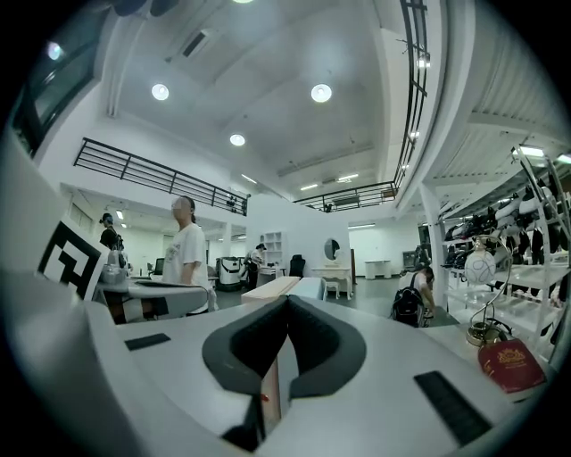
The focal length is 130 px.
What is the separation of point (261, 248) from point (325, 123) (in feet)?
17.64

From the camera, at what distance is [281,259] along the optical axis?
4166 millimetres

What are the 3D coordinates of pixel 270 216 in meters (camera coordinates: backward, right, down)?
(-4.886, -0.641, -0.526)

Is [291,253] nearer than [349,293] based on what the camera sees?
No

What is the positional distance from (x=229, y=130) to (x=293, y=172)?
4.21 metres

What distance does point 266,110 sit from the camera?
381.7 centimetres

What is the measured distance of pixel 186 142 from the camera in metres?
3.98

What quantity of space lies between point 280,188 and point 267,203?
11.659ft

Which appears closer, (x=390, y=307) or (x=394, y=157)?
(x=390, y=307)

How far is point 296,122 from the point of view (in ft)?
14.46

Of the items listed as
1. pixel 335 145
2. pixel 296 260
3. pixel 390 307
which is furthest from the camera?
pixel 335 145

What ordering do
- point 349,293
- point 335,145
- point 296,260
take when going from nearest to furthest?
point 349,293
point 296,260
point 335,145

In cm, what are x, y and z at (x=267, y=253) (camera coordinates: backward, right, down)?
(-456.0, -72.4, 80.1)

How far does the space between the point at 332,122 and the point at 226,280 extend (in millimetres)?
6854

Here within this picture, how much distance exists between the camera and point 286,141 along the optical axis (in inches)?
211.56

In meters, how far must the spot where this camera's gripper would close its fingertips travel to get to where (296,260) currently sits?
3.95

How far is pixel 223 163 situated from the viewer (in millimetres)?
5389

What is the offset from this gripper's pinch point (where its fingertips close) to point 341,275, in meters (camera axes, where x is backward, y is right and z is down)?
(-2.976, 1.306, 1.040)

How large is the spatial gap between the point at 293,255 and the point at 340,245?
1.41 meters

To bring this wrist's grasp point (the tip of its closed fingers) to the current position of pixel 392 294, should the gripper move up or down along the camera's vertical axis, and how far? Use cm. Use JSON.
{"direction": "down", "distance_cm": 159.4}

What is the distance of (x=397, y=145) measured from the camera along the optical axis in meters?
3.92

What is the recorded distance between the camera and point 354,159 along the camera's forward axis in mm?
6191

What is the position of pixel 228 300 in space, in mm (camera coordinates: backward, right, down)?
(-2995, -1488, 1745)

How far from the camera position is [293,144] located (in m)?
5.54

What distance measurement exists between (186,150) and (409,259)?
9.82m

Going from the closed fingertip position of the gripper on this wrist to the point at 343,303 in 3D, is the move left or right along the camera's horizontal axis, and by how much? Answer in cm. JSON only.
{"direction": "right", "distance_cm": 125.5}

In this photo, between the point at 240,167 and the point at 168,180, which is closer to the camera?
the point at 168,180
